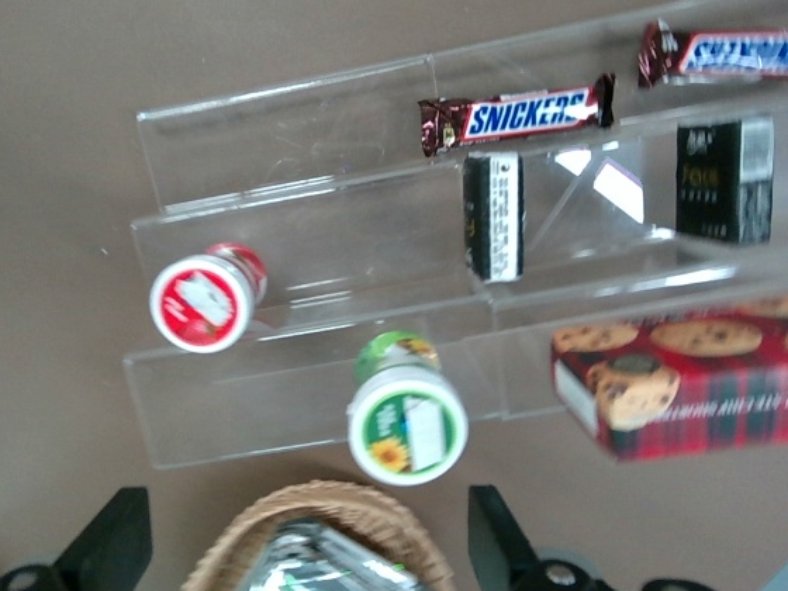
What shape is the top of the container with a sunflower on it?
Round, like a disc
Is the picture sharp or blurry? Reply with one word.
Blurry
Is the gripper going to be short of the red-marked lid located at 208,303 even after moving 200mm in the direction it points? (yes/no)
No
What is the lateral distance, with direction, from the gripper tips to the red-marked lid located at 208,303? No need to be exact.
68mm to the left
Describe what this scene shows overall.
A clear, tiered plastic rack holds snack items, including Snickers bars, small dark boxes, a cookie box and two round containers with white-rimmed lids. It sits on a plain brownish surface, with a woven basket holding a shiny silvery item at the bottom. Dark gripper parts show at the lower edge.
